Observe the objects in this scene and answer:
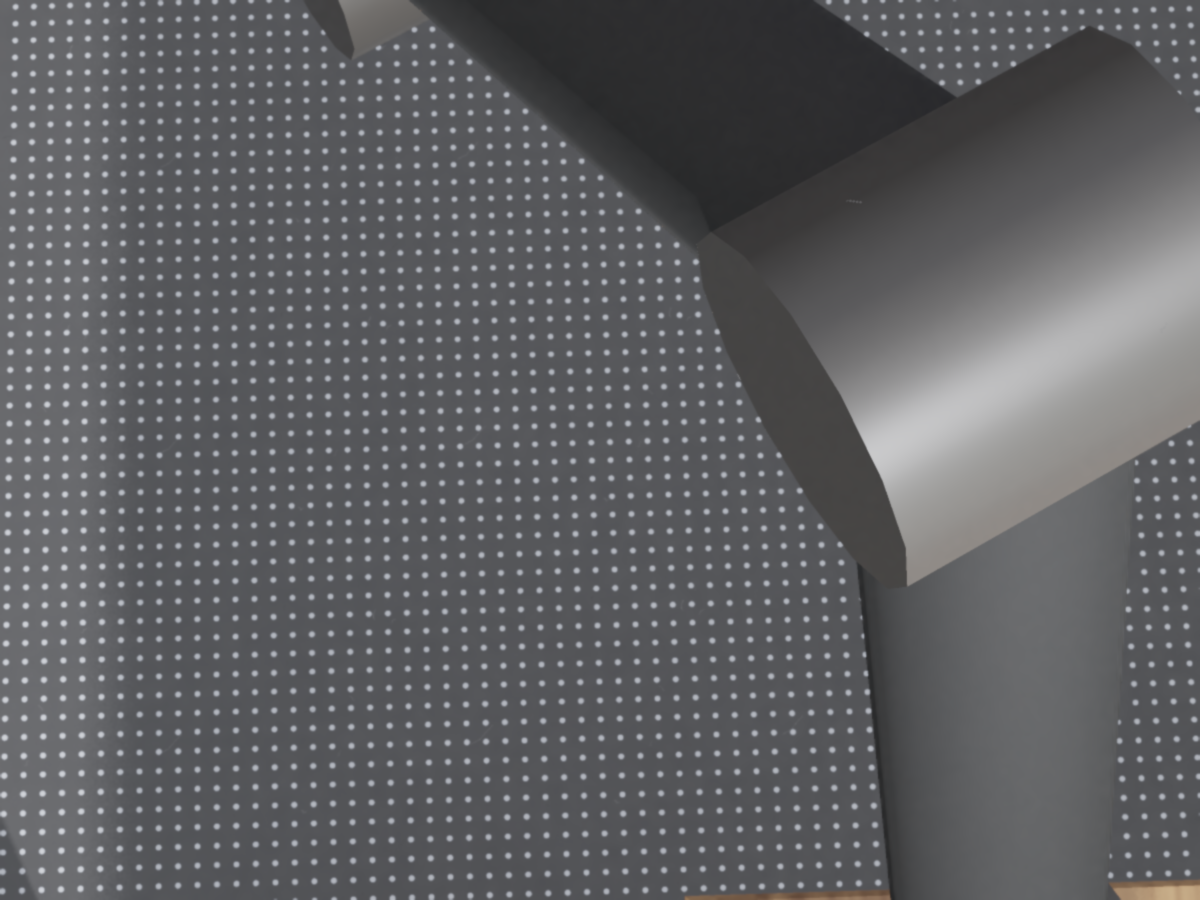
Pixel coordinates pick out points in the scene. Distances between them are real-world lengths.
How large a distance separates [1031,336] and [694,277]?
1.456m

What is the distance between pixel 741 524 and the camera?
1.885 m

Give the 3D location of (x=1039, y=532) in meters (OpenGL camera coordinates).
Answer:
(0.068, -0.013, -0.517)

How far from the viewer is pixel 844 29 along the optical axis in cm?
55.3

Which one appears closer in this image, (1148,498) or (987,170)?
(987,170)

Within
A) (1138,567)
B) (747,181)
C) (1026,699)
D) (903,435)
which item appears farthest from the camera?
(1138,567)

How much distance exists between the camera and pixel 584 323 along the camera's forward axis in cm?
191.6

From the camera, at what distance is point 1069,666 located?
568mm

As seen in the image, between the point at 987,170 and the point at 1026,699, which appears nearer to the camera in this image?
the point at 987,170

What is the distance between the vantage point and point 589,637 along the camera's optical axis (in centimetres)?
186.6

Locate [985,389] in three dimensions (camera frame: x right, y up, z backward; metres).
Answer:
(0.054, 0.009, -0.470)

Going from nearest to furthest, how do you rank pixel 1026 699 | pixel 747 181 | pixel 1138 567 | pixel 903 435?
pixel 903 435
pixel 747 181
pixel 1026 699
pixel 1138 567

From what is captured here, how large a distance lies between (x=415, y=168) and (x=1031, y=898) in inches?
51.96

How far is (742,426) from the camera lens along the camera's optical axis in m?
1.901

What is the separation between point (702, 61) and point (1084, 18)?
1.459 m

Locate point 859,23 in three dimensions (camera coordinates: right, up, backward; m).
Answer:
(0.153, 0.252, -1.968)

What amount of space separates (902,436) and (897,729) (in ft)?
0.491

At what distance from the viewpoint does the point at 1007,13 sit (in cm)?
197.1

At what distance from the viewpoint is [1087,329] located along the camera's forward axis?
1.549 ft

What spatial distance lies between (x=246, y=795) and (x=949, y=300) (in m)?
1.409

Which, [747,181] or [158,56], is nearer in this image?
[747,181]

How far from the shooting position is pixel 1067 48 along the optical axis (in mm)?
494
